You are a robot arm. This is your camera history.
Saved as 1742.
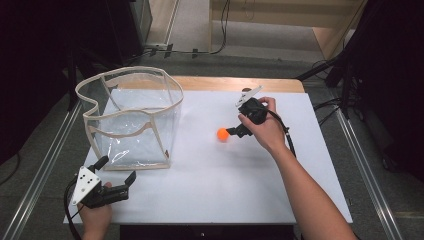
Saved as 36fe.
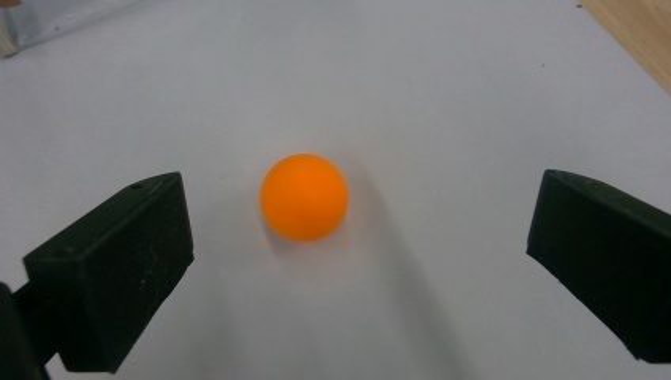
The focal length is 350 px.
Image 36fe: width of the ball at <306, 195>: 39 millimetres
